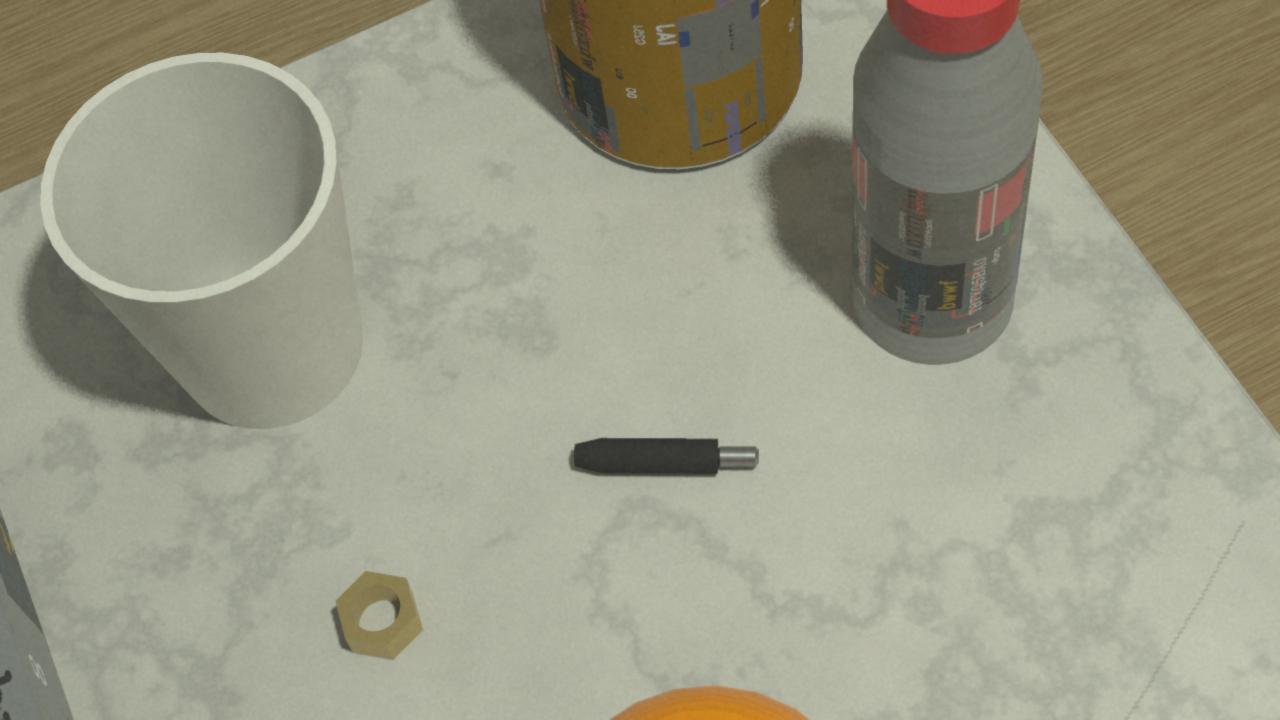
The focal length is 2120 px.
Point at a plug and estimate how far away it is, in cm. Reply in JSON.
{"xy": [661, 455], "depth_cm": 56.5}
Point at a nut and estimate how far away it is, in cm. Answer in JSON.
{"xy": [368, 595], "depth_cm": 55.6}
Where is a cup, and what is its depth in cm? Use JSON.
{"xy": [207, 214], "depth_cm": 58.6}
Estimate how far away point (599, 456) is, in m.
0.57
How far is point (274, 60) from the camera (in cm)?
141.8
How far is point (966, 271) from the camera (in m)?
0.54
